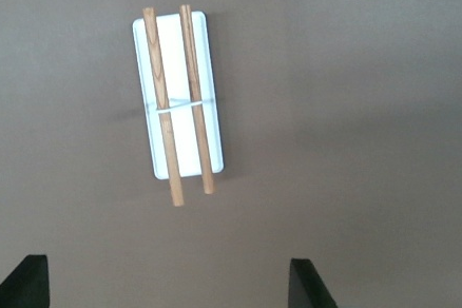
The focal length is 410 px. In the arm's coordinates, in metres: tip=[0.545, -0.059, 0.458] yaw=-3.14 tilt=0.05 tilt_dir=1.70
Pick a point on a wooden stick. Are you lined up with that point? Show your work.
Wooden stick: pixel (148, 12)
Spot straight below the gripper: (186, 132)
Offset right in the image ≈ -0.039 m
Offset up in the image ≈ 0.151 m
Image right, in the arm's axes = (cos(yaw), sin(yaw)) = (cos(-3.14), sin(-3.14)) = (-1.000, -0.002)
Image up, in the arm's axes = (-sin(yaw), cos(yaw)) = (0.002, -1.000)
Move = offset right × image right + offset up × image up = -0.039 × (-1.000, -0.002) + 0.151 × (0.002, -1.000) = (0.039, -0.151) m
New position = tip + move = (0.545, -0.059) + (0.039, -0.151) = (0.584, -0.210) m
Length of the move = √(0.039² + (-0.151)²) = 0.156 m
Lined up (within 0.02 m)? 0.156 ≥ 0.02, so no
